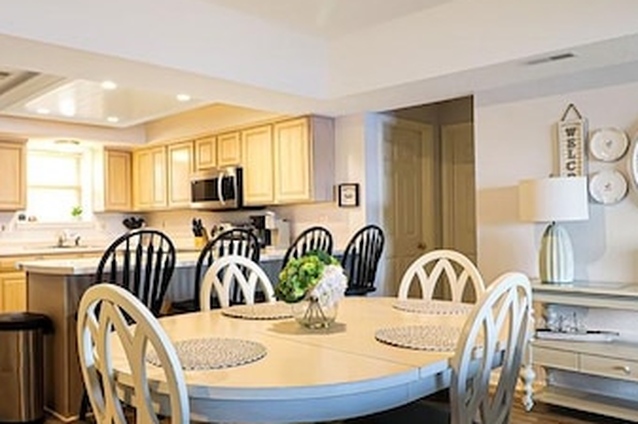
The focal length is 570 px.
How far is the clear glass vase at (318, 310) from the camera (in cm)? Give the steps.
Edges: (292, 310), (338, 310)
Actual span ≈ 17.5 cm
Span in pixels = 338 - 292 = 46 px
Depth = focal length × actual span / span in pixels = 570 × 17.5 / 46 = 216.8 cm
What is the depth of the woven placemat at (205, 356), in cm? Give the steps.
Edges: (146, 354), (266, 353)
Actual span ≈ 37.3 cm
Span in pixels = √((266 - 146)² + (354 - 353)²) = 120 px
Depth = focal length × actual span / span in pixels = 570 × 37.3 / 120 = 177.2 cm
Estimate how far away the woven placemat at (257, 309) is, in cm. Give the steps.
Edges: (222, 314), (293, 308)
Actual span ≈ 31.9 cm
Span in pixels = √((293 - 222)² + (314 - 308)²) = 71 px
Depth = focal length × actual span / span in pixels = 570 × 31.9 / 71 = 256.1 cm
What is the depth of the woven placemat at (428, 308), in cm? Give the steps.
Edges: (393, 305), (471, 308)
Actual span ≈ 36.2 cm
Span in pixels = √((471 - 393)² + (308 - 305)²) = 78 px
Depth = focal length × actual span / span in pixels = 570 × 36.2 / 78 = 264.5 cm
